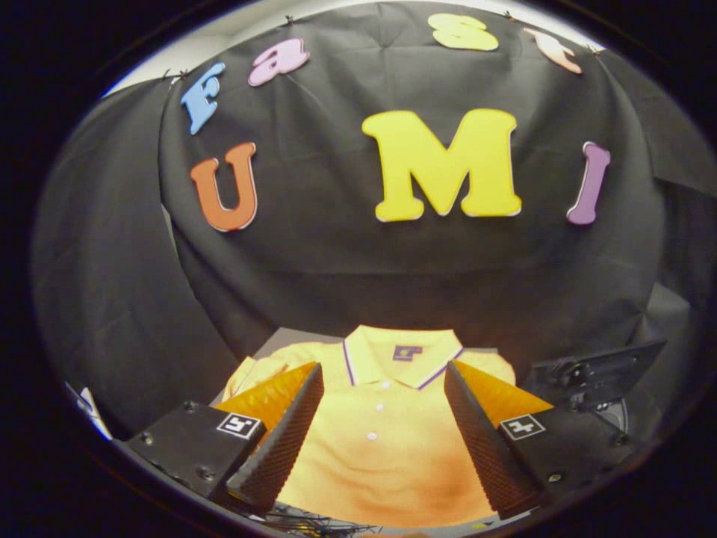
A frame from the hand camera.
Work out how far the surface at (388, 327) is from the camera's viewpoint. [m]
0.737m

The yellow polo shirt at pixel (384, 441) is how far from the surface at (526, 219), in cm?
61.9cm

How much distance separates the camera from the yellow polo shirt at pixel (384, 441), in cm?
16.0cm

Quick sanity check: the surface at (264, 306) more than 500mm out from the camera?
Yes

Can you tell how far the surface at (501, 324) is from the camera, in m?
0.658m

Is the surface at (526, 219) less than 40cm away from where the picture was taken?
No

